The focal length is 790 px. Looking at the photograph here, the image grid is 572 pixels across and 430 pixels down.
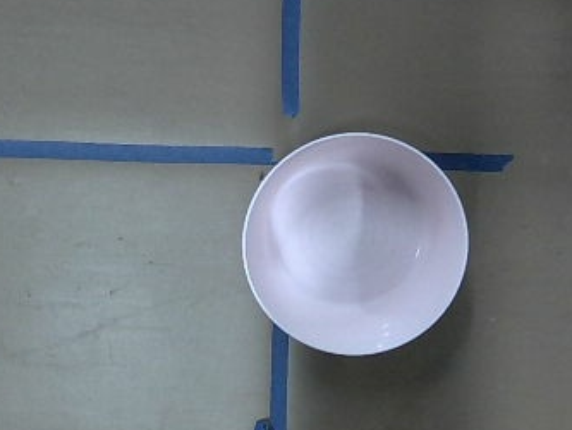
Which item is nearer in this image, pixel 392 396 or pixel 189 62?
pixel 189 62

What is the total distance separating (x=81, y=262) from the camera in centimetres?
46.8

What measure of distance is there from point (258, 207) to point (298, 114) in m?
0.061

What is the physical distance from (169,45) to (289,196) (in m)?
0.109

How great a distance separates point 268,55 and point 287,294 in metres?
0.135

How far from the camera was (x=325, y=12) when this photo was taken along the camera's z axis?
44.4 cm

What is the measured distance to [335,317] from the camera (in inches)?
17.87

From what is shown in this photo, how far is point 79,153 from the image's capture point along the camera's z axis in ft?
1.499

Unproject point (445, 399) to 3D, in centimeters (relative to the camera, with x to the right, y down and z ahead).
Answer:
(9.6, 11.2, 47.9)

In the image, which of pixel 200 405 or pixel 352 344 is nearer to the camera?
pixel 352 344

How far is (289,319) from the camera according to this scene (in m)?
0.434

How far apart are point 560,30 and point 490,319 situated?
170 mm

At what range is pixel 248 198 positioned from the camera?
0.461 metres

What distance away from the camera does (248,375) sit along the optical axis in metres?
0.478

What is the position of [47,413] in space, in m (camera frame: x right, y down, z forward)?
(-0.145, 0.121, 0.483)

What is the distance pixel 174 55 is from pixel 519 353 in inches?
10.51

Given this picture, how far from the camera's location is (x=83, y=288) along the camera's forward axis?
47.0 centimetres

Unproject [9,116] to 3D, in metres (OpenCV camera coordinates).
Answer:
(-0.158, -0.056, 0.455)

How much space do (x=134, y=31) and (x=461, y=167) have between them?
0.200 meters

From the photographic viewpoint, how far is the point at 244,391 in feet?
1.574
